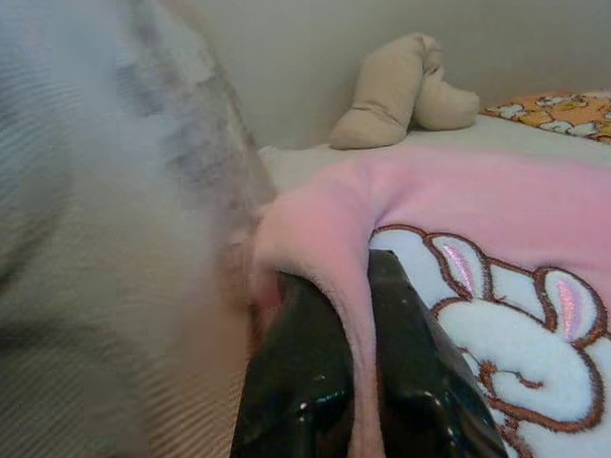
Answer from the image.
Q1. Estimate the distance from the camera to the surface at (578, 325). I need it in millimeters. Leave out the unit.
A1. 88

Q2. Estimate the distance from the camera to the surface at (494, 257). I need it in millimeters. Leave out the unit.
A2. 105

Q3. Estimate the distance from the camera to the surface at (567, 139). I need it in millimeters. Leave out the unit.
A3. 1036

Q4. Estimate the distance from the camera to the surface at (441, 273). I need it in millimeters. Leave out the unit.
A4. 101

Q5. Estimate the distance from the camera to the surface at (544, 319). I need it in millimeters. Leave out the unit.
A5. 90

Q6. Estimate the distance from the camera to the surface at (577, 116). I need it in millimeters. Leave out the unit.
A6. 1161

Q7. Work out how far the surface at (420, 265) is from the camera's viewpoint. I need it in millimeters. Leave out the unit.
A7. 104

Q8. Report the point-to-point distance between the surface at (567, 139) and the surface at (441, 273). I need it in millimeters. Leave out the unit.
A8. 1159

